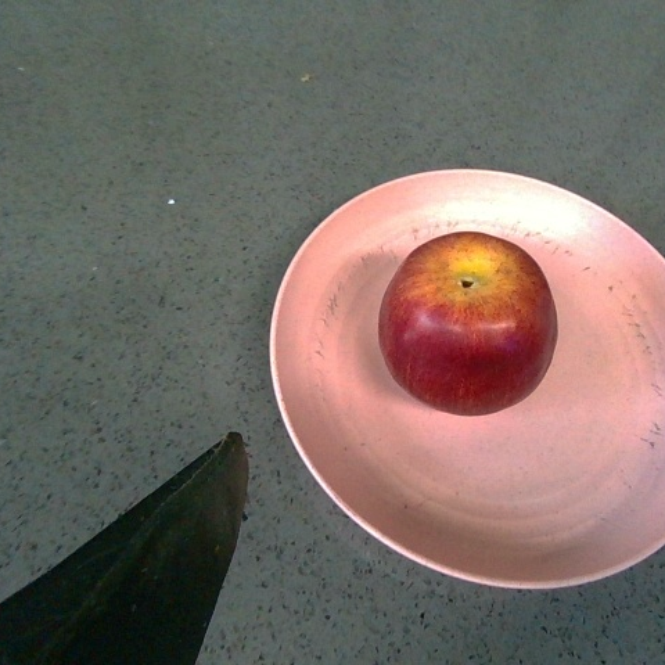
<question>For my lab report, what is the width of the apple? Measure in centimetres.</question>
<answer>7.4</answer>
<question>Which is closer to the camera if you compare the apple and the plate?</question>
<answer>apple</answer>
